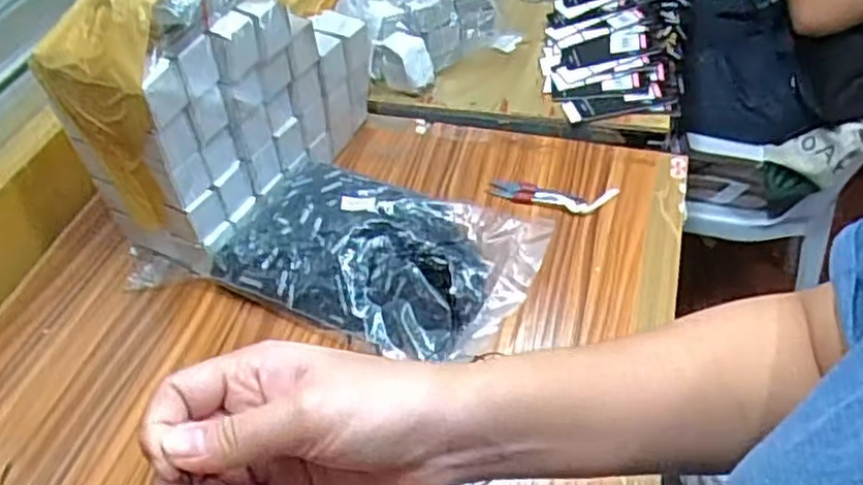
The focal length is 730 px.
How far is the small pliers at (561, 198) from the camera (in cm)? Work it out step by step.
Opposite edges: (489, 189), (614, 198)
Real span parallel to the image plane: about 12.8 cm
Span in the image = sqrt((614 - 489)^2 + (198 - 189)^2) = 125 px
Distance from the camera = focal length * real span / span in the image = 730 * 12.8 / 125 = 74.8 cm
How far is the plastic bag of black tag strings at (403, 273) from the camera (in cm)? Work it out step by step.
Opposite edges: (234, 230), (522, 303)
Real span parallel to the image plane: about 27.3 cm
Span in the image = sqrt((522 - 234)^2 + (303 - 230)^2) = 297 px
Distance from the camera = focal length * real span / span in the image = 730 * 27.3 / 297 = 67.1 cm
